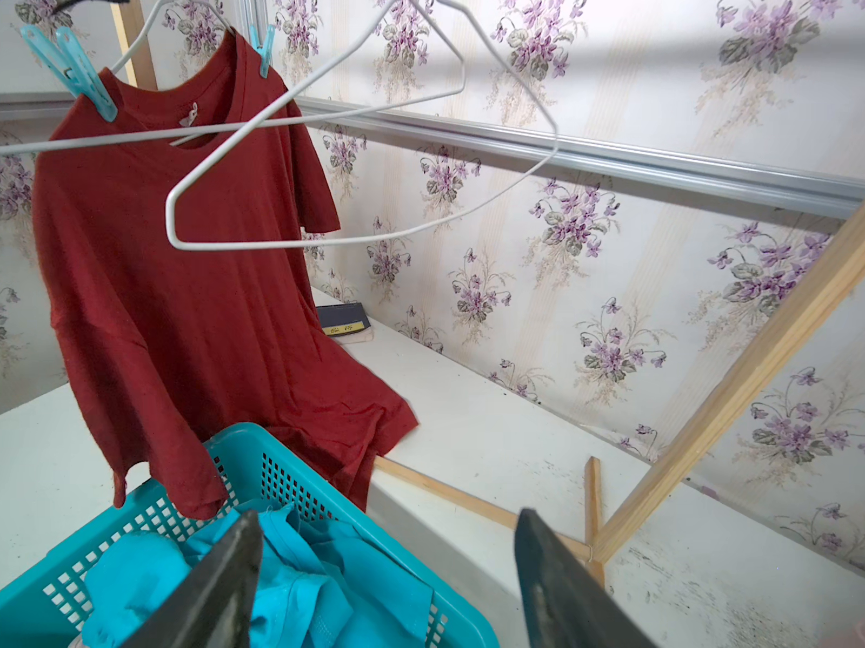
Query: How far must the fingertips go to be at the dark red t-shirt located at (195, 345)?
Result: 13.9 inches
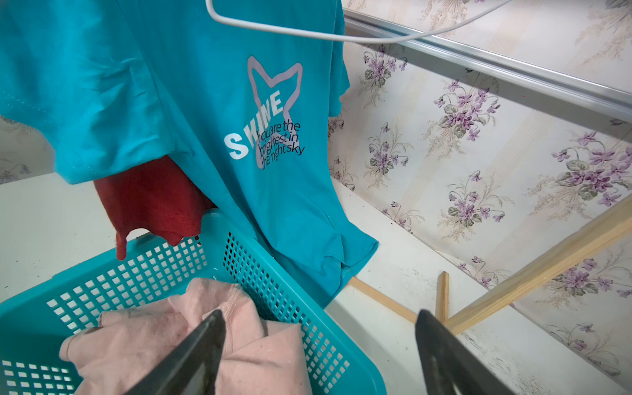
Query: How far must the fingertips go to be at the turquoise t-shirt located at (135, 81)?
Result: 8.6 inches
